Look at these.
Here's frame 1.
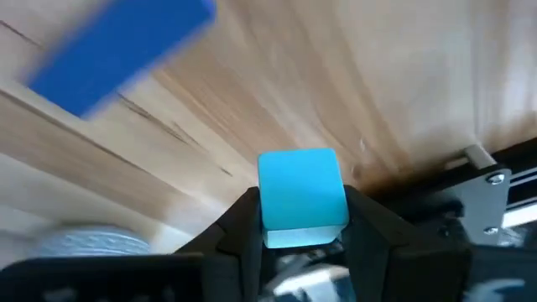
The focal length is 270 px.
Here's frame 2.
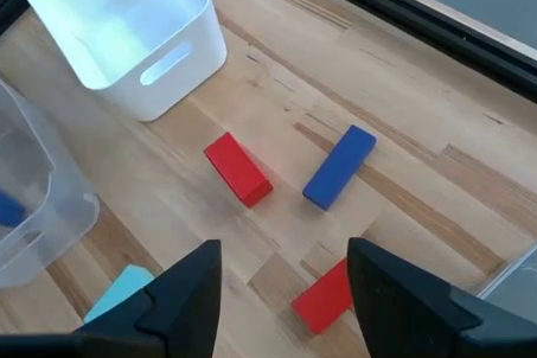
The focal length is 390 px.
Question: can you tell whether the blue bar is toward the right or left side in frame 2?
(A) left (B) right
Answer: B

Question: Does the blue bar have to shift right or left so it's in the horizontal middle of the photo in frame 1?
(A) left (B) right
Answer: B

